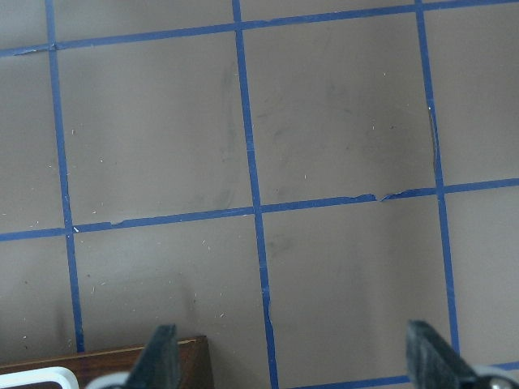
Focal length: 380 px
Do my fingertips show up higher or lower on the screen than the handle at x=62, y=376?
higher

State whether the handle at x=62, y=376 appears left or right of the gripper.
left

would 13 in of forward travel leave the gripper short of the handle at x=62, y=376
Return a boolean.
false

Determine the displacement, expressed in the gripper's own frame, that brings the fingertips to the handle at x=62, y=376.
left by 7.9 in, down by 5.2 in and forward by 6.9 in

